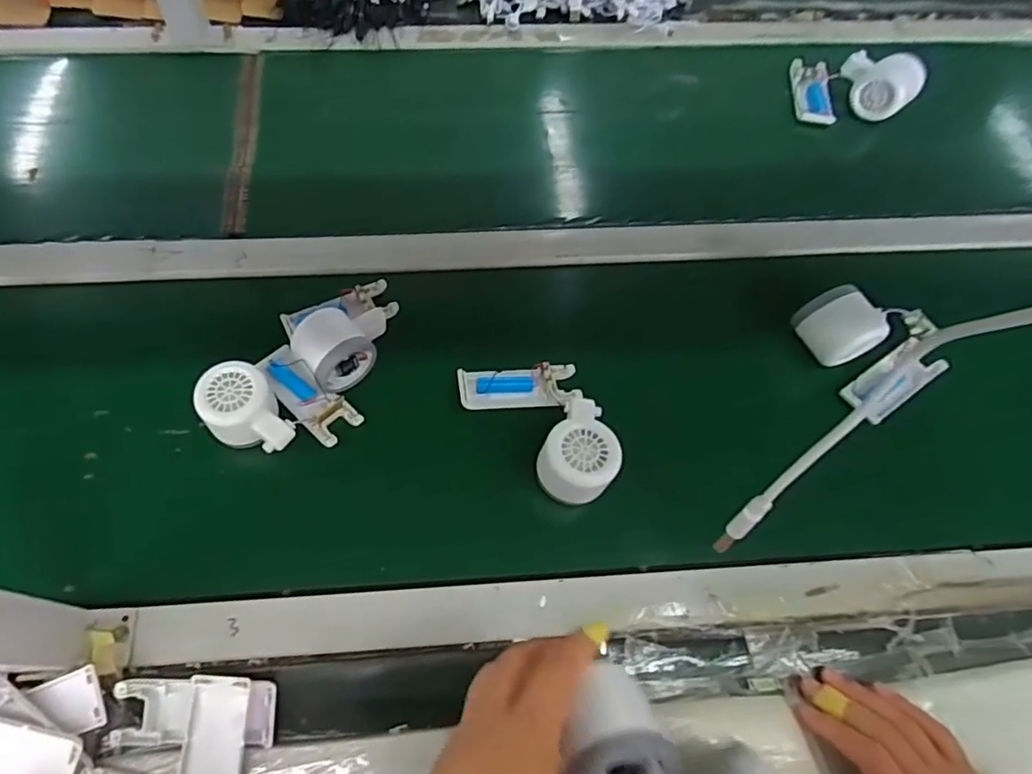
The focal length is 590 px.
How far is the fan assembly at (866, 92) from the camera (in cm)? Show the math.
Endpoints: (790, 87), (927, 78)
Real size ≈ 16.4 cm
Size in pixels = √((927 − 790)² + (87 − 78)²) = 137 px
Distance = focal length × real size ÷ size in pixels = 590 × 16.4 ÷ 137 = 70.6 cm
